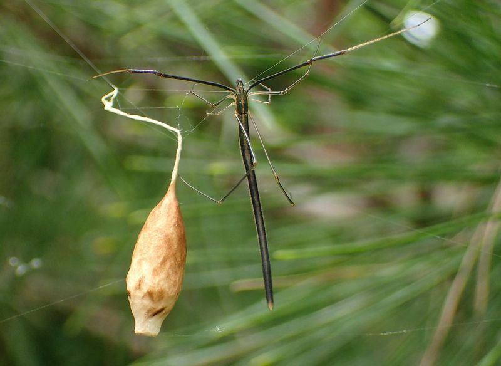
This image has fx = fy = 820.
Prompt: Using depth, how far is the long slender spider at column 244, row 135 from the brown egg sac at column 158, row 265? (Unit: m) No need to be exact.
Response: 0.02m.

